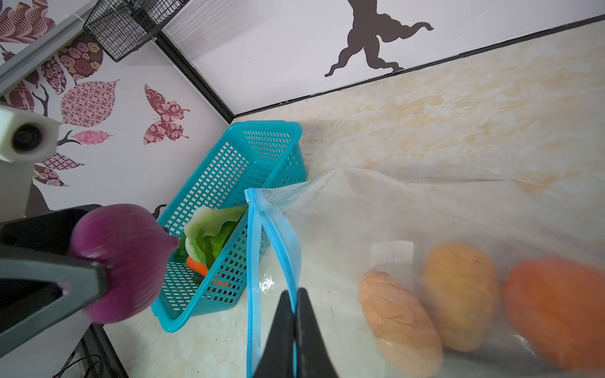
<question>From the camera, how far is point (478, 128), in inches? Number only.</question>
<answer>12.4</answer>
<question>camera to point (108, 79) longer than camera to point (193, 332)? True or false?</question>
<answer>true</answer>
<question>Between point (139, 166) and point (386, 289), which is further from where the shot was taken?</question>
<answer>point (139, 166)</answer>
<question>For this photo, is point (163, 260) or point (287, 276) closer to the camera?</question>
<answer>point (287, 276)</answer>
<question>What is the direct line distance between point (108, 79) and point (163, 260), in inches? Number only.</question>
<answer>27.4</answer>
